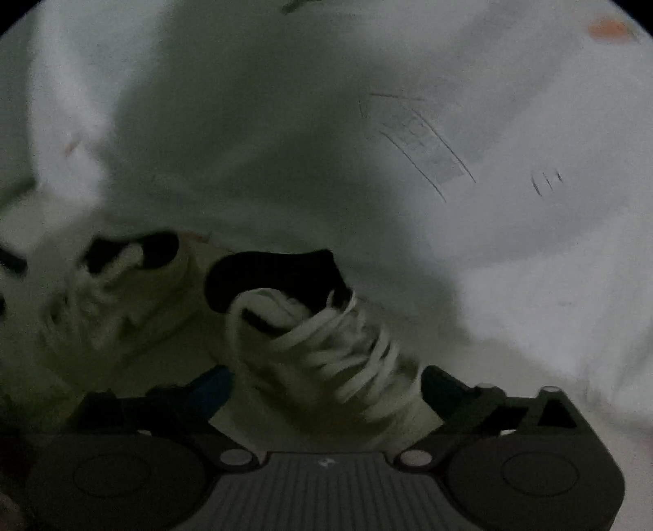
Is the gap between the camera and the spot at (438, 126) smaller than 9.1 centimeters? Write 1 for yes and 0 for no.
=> 0
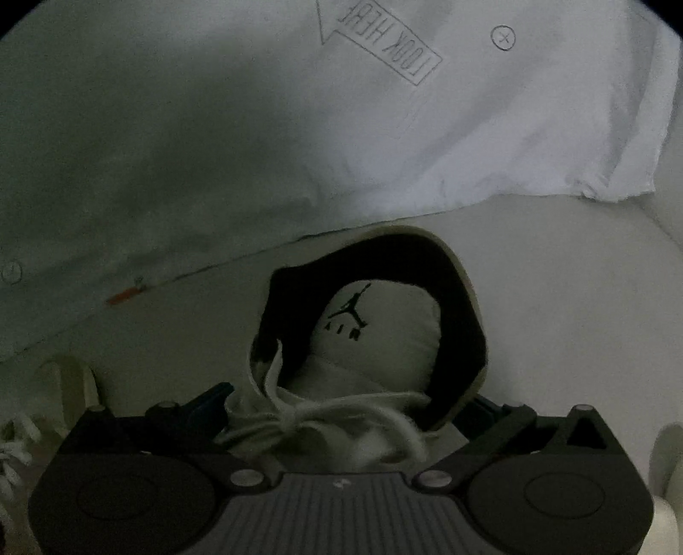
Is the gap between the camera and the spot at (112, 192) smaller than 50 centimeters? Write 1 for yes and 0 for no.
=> 1
